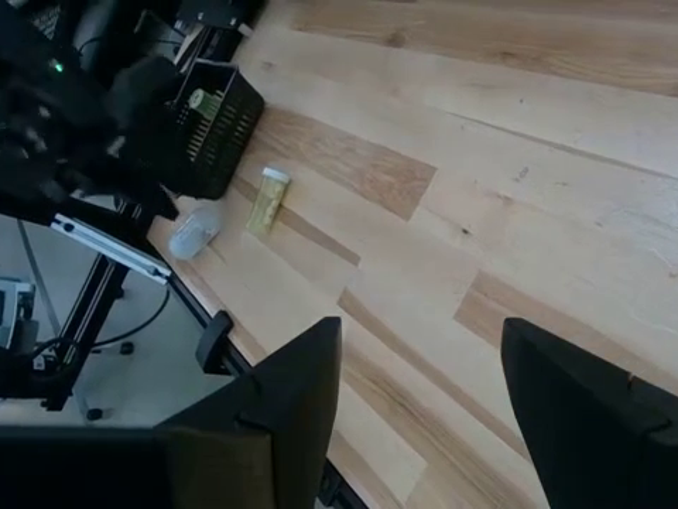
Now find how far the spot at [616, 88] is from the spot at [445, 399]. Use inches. 8.8
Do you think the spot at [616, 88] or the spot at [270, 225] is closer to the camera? spot at [616, 88]
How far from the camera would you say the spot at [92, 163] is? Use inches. 15.8
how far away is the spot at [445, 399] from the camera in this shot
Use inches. 11.6
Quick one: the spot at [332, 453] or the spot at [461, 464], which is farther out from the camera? spot at [332, 453]
